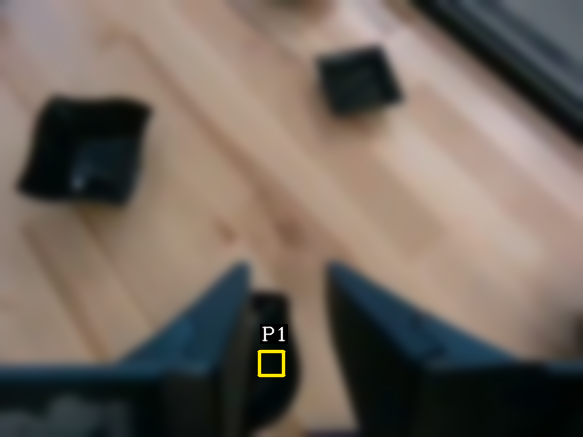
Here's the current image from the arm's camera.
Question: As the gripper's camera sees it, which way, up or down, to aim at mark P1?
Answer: Down

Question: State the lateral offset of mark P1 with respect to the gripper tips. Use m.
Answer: Left: 0.004 m

